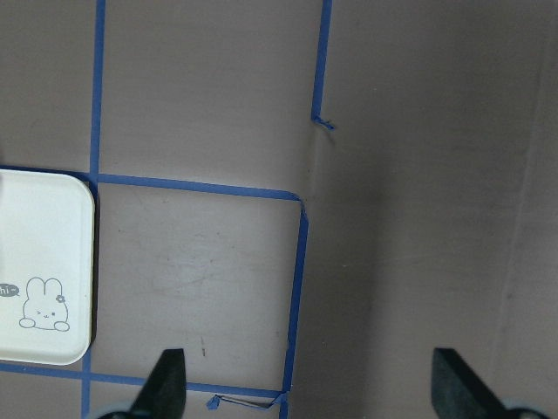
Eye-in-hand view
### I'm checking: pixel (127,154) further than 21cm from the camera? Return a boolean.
true

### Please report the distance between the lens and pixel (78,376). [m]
0.484m

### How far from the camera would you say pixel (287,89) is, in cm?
43.9cm

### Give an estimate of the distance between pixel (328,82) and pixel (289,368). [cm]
33.3cm

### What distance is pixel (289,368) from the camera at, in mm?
480mm

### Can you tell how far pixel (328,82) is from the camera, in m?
0.437m

